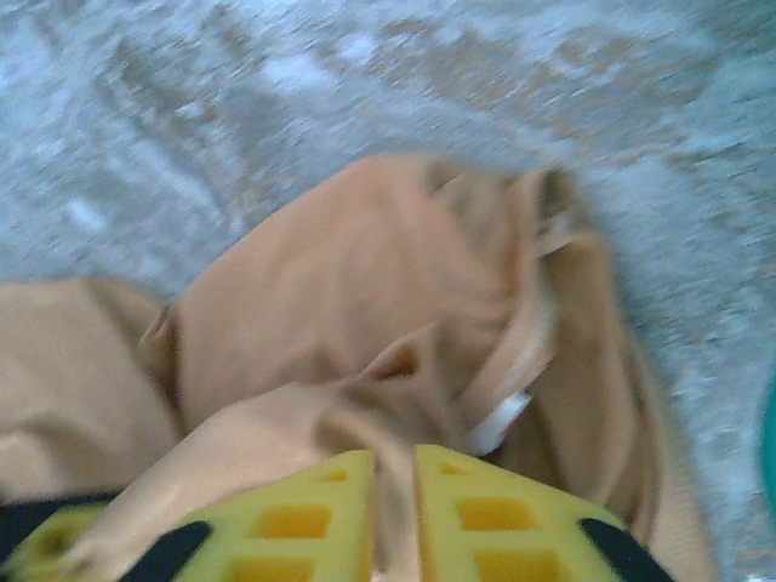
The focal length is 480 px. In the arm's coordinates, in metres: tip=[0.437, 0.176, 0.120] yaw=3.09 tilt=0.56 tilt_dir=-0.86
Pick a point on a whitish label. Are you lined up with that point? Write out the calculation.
Whitish label: pixel (497, 427)
Going straight down, the gripper lands at: (473, 392)
Error right in the image ≈ 0.008 m
Error up in the image ≈ -0.011 m
Image right, in the arm's axes = (cos(yaw), sin(yaw)) = (cos(3.09), sin(3.09)) = (-0.999, 0.052)
Image up, in the arm's axes = (-sin(yaw), cos(yaw)) = (-0.052, -0.999)
Move = error right · image right + error up · image up = 0.008 · (-0.999, 0.052) + (-0.011) · (-0.052, -0.999) = (-0.007, 0.011) m
New position = tip + move = (0.437, 0.176) + (-0.007, 0.011) = (0.430, 0.187) m
Distance to move = √((-0.007)² + 0.011²) = 0.013 m
Lined up (within 0.02 m)? 0.013 < 0.02, so yes
